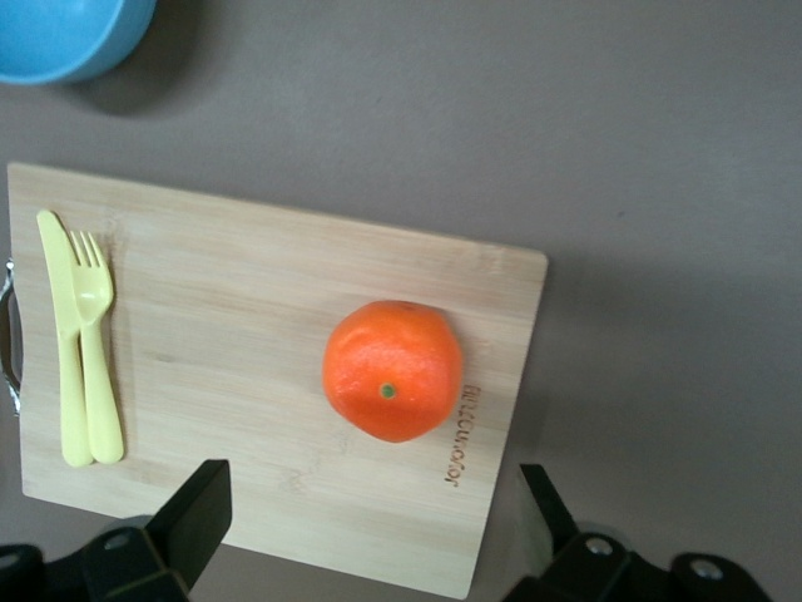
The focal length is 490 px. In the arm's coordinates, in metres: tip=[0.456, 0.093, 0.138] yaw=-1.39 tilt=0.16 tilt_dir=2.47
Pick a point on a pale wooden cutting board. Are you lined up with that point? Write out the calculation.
Pale wooden cutting board: pixel (252, 378)
Going straight down, the gripper lands at: (403, 399)
Gap right in the image ≈ -0.103 m
Gap up in the image ≈ -0.010 m (measured parallel to the ground, though from here the point appears above the landing spot)
Image right, in the arm's axes = (cos(yaw), sin(yaw)) = (cos(-1.39), sin(-1.39)) = (0.180, -0.984)
Image up, in the arm's axes = (-sin(yaw), cos(yaw)) = (0.984, 0.180)
Move = gap right × image right + gap up × image up = -0.103 × (0.180, -0.984) + (-0.010) × (0.984, 0.180) = (-0.028, 0.100) m
Goal = tip + move = (0.456, 0.093) + (-0.028, 0.100) = (0.428, 0.193) m
Distance to move = √((-0.028)² + 0.100²) = 0.104 m
Lined up (within 0.02 m)? 0.104 ≥ 0.02, so no
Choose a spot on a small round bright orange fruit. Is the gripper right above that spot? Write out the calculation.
Small round bright orange fruit: pixel (390, 369)
Going straight down, the gripper lands at: (403, 399)
Gap right in the image ≈ -0.006 m
Gap up in the image ≈ 0.015 m
Image right, in the arm's axes = (cos(yaw), sin(yaw)) = (cos(-1.39), sin(-1.39)) = (0.180, -0.984)
Image up, in the arm's axes = (-sin(yaw), cos(yaw)) = (0.984, 0.180)
Move = gap right × image right + gap up × image up = -0.006 × (0.180, -0.984) + 0.015 × (0.984, 0.180) = (0.014, 0.009) m
Goal = tip + move = (0.456, 0.093) + (0.014, 0.009) = (0.470, 0.102) m
Distance to move = √(0.014² + 0.009²) = 0.017 m
Lined up (within 0.02 m)? 0.017 < 0.02, so yes
